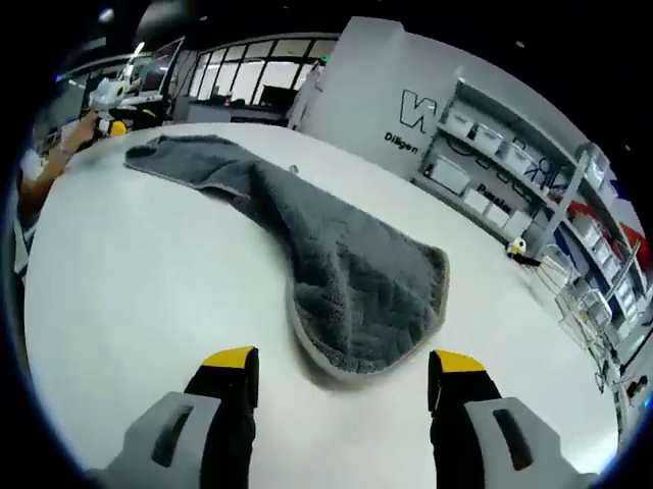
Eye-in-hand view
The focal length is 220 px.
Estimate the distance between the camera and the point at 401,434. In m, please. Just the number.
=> 0.111
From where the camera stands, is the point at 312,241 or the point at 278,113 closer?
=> point at 312,241
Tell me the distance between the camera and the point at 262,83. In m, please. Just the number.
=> 3.249
